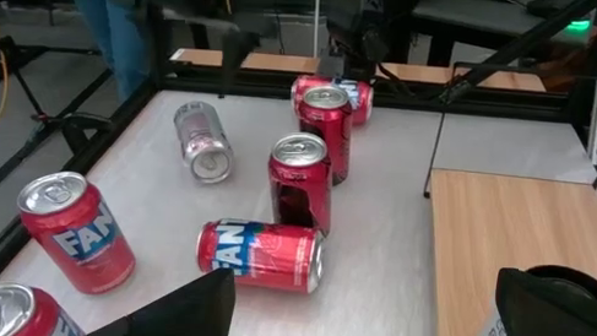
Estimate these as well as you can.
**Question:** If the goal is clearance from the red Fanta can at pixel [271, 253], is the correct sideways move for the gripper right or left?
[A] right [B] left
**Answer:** [A] right

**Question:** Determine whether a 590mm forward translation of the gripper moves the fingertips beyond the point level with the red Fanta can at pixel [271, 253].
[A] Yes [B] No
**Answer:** [A] Yes

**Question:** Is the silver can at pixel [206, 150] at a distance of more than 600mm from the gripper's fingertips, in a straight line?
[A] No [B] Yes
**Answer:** [A] No

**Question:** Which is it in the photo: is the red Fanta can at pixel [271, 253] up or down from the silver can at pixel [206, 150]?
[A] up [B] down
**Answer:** [B] down

